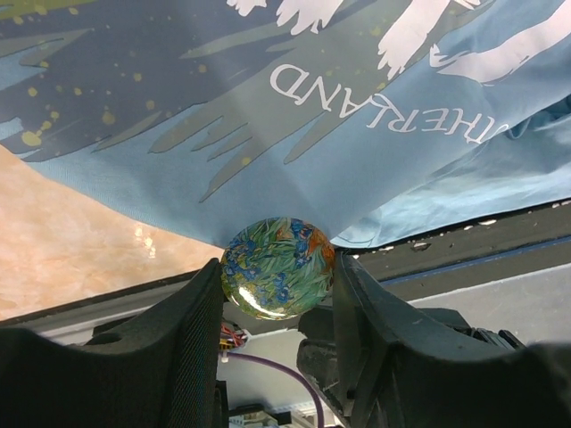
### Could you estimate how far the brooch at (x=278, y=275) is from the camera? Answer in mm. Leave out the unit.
133

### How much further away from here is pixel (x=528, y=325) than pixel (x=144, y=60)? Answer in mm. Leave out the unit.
376

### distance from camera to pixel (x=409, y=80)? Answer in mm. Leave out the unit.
195

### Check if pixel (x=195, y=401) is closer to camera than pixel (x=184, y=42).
Yes

